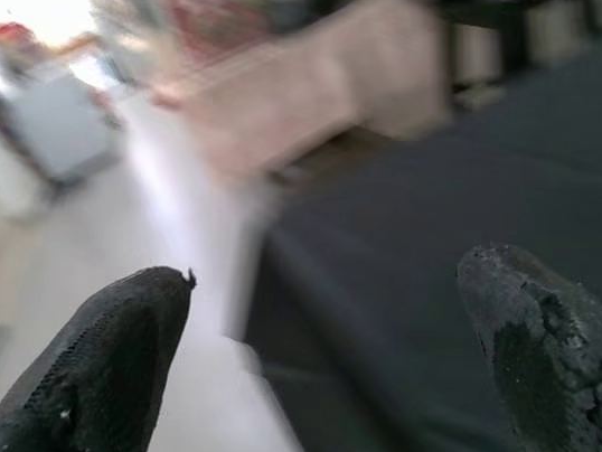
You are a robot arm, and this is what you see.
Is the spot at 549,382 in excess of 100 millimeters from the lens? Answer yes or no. No.
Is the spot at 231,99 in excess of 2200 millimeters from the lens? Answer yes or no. No.
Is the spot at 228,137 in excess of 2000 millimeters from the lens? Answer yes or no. No.
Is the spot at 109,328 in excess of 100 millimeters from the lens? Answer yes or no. No.
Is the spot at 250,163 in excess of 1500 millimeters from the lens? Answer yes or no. No.
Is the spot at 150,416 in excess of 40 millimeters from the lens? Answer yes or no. Yes.
